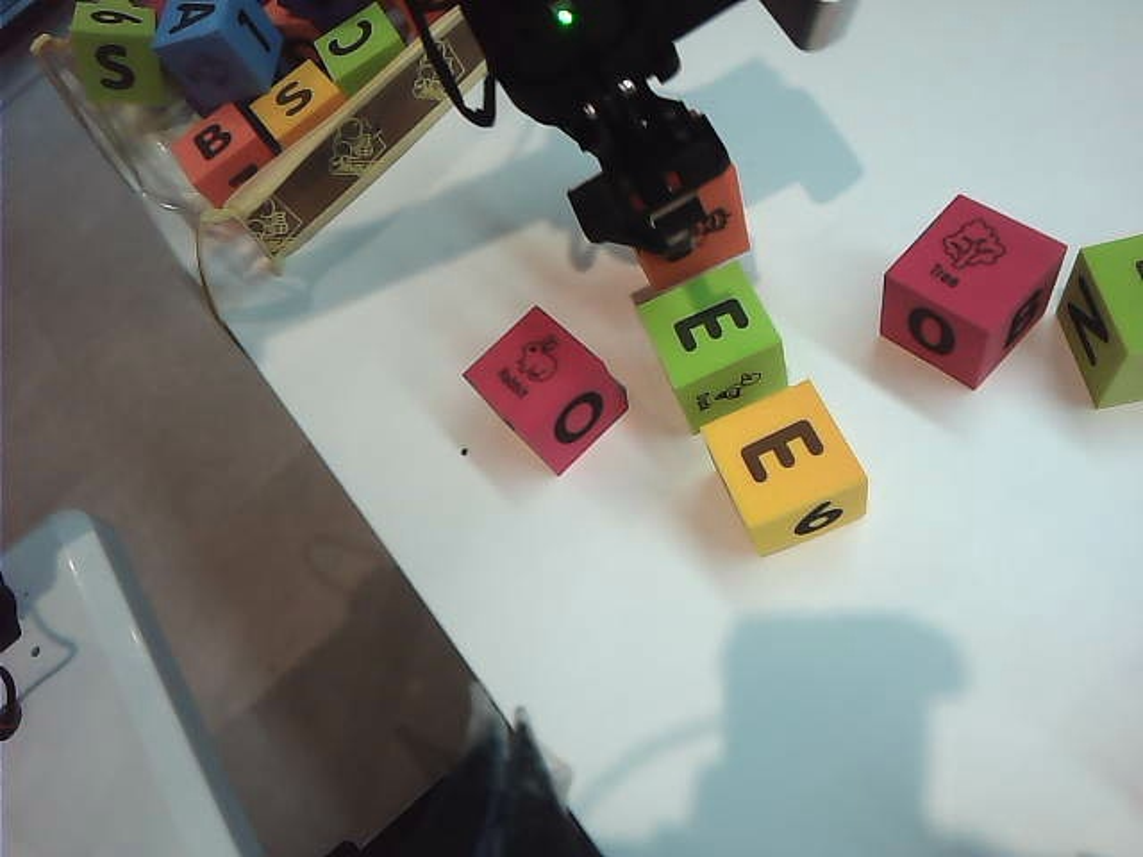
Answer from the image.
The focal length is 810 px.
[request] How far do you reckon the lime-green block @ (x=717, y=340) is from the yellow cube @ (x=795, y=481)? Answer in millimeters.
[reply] 74 mm
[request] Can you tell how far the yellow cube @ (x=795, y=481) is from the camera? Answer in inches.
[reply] 12.7 in
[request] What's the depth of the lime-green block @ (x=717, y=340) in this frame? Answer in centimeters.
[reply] 35.8 cm
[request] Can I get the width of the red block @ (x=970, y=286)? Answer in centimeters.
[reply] 6.4 cm
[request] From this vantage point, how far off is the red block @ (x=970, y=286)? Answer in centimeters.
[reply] 33.4 cm
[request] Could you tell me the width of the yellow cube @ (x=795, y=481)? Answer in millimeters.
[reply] 50 mm
